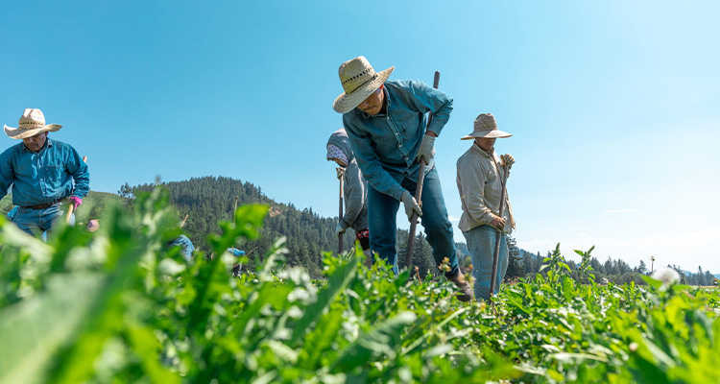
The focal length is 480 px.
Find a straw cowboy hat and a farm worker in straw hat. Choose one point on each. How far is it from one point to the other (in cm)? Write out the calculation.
Straw cowboy hat: pixel (358, 83), depth ≈ 263.7 cm
Farm worker in straw hat: pixel (397, 156), depth ≈ 283.1 cm
Gap across the image ≈ 45.2 cm
Depth gap = 283.1 - 263.7 = 19.4 cm
Straight-line distance = √(gap across the image² + depth gap²) = √(45.2² + 19.4²) = 49.2 cm
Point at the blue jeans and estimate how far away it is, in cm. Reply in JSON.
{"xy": [427, 220], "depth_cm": 273.0}
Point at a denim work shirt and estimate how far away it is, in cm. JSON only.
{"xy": [396, 133], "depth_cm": 272.4}
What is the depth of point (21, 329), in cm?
61.8
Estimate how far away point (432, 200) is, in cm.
278.1
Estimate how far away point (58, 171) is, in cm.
387.9
